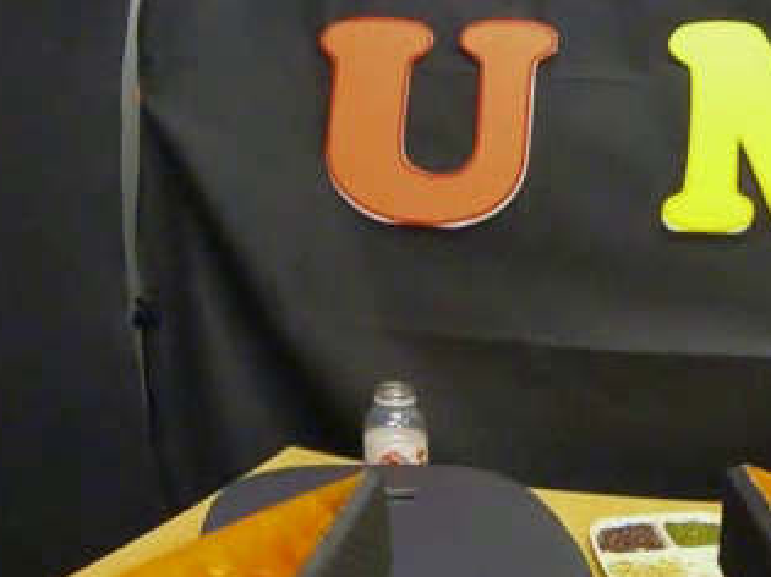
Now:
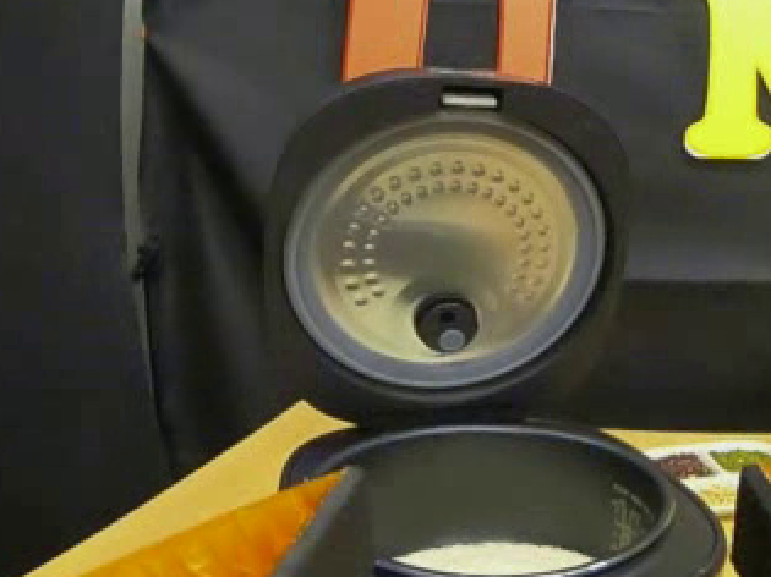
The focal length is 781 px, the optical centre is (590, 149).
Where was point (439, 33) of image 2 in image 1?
[421, 101]
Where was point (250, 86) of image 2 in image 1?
[239, 150]
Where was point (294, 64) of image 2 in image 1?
[281, 130]
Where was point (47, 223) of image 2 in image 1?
[46, 276]
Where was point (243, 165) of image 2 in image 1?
[233, 225]
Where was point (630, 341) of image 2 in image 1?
[605, 411]
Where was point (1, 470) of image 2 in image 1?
[1, 504]
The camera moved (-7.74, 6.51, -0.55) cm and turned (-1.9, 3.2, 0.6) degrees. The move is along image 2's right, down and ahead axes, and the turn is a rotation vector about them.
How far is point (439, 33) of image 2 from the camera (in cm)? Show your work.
Same point in image 1: (421, 101)
Lens distortion: too large to triangulate
Estimated depth ≈ 93.6 cm
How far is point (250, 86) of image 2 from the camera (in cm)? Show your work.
Same point in image 1: (239, 150)
Lens distortion: too large to triangulate
Estimated depth ≈ 93.1 cm
